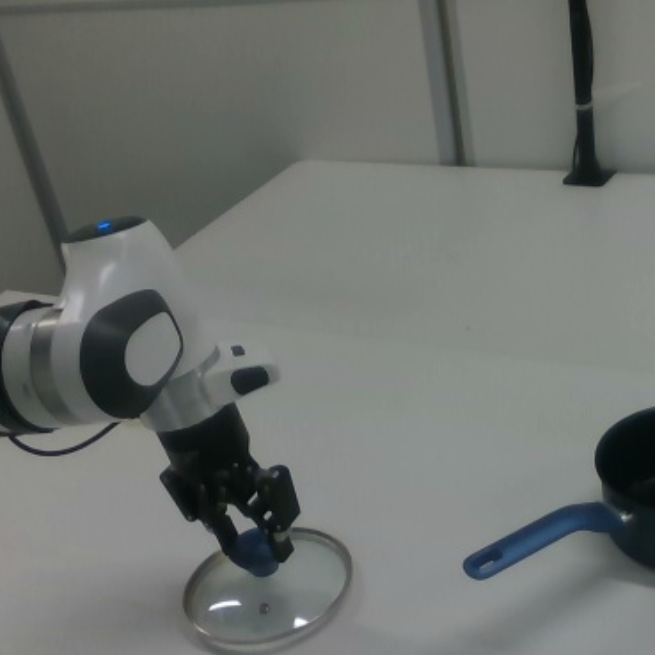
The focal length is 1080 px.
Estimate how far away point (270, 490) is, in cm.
96.6
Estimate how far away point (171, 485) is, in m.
1.034
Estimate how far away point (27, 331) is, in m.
0.820
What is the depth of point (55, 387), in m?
0.806
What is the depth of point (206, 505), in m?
1.017
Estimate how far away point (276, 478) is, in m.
0.969
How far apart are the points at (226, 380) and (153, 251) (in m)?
0.128
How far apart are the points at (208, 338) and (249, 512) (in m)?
0.169
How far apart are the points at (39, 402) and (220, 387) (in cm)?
16.2
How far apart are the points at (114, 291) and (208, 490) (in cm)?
24.3
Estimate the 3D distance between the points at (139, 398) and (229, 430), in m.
0.140
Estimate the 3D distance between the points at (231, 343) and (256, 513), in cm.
16.0
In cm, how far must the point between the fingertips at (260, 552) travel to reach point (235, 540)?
3.2
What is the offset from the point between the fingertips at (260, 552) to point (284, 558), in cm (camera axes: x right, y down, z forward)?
2.8, 0.2, -2.5
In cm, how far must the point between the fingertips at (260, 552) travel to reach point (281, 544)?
4.7
